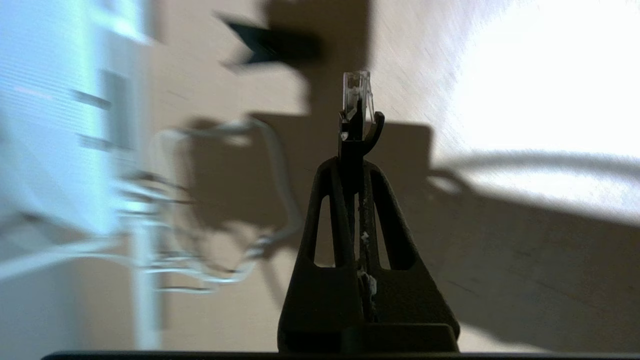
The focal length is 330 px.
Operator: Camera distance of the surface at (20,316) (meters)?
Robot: I'd estimate 0.341 meters.
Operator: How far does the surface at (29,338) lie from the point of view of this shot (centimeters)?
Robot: Roughly 35.3 centimeters from the viewpoint.
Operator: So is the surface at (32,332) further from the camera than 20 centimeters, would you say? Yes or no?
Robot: yes
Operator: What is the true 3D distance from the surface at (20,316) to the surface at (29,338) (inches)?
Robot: It's about 1.2 inches.
